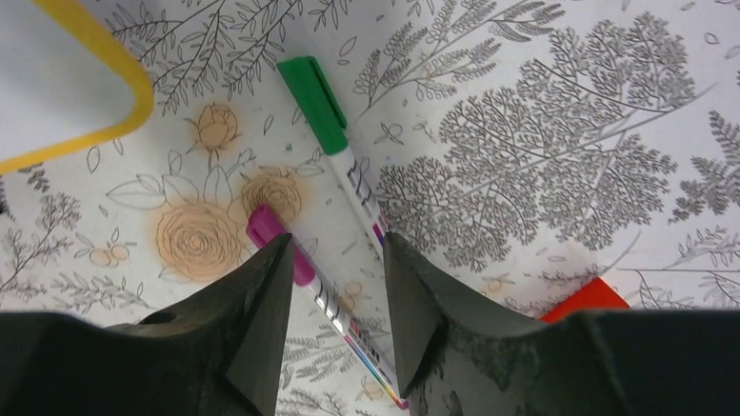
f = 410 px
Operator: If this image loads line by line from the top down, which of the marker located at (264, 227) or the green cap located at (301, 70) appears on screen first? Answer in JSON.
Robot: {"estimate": "the green cap"}
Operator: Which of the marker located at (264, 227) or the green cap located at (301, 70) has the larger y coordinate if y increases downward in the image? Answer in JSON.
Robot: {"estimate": "the marker"}
